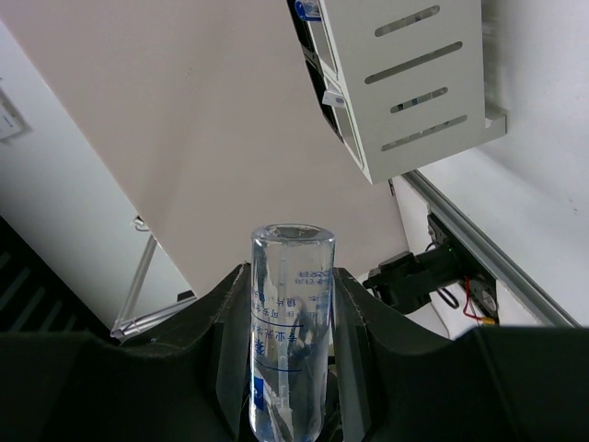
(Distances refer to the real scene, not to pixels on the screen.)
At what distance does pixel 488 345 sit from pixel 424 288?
1.786 ft

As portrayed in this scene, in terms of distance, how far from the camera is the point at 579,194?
0.264 meters

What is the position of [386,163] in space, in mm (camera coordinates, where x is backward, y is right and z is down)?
(-327, 86, -51)

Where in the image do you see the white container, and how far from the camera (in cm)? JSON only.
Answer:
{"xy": [413, 83], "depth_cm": 29.0}

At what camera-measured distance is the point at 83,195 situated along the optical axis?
181.5 cm

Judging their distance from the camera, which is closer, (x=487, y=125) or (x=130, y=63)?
(x=487, y=125)

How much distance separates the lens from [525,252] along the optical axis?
0.371 metres

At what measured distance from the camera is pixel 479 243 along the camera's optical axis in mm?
483

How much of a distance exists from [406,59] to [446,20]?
38mm

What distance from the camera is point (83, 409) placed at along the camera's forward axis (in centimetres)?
3.7

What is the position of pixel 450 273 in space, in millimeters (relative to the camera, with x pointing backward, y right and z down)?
(-546, 241, 81)

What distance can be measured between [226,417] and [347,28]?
260 mm

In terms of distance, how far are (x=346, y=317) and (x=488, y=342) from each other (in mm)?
61

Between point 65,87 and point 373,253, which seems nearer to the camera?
point 65,87

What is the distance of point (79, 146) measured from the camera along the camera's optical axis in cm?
169.4

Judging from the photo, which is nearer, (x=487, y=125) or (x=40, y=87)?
(x=487, y=125)

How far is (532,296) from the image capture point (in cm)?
39.3

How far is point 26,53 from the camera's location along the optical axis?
596 mm
